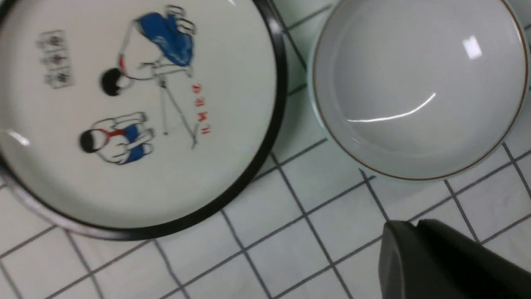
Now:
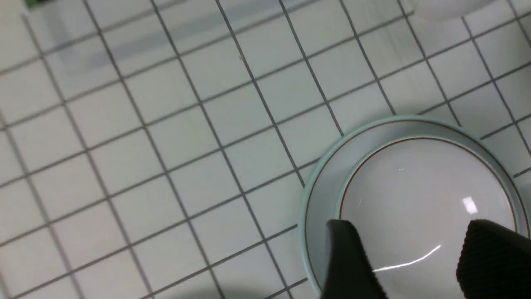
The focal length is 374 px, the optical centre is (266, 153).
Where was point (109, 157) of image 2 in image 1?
out of view
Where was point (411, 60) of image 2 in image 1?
out of view
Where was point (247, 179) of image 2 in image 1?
out of view
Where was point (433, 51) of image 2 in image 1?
out of view
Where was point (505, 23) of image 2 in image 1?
out of view
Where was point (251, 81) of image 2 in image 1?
out of view
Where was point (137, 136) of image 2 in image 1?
out of view
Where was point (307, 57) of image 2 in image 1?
out of view
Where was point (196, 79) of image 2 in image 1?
out of view
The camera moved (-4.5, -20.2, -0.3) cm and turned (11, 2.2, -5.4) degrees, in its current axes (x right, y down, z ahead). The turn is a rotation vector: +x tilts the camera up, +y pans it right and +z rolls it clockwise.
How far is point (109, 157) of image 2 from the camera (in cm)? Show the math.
Same point in image 1: out of view, so can't triangulate
Estimated depth ~ 27.4 cm
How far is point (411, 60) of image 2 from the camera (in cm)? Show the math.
Same point in image 1: out of view, so can't triangulate
Estimated depth ~ 30.2 cm
